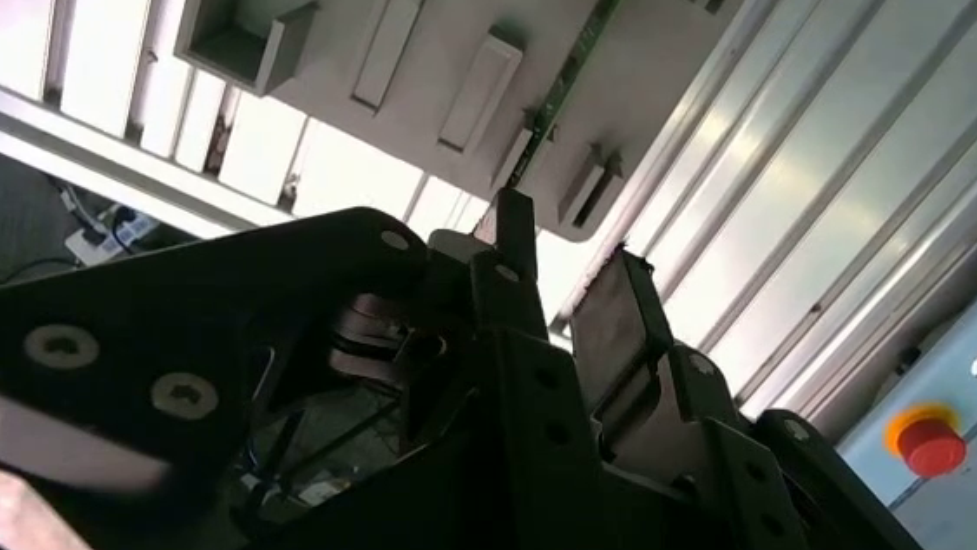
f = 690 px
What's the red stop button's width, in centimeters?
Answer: Roughly 2.8 cm
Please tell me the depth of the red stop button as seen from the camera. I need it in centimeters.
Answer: Roughly 34.1 cm
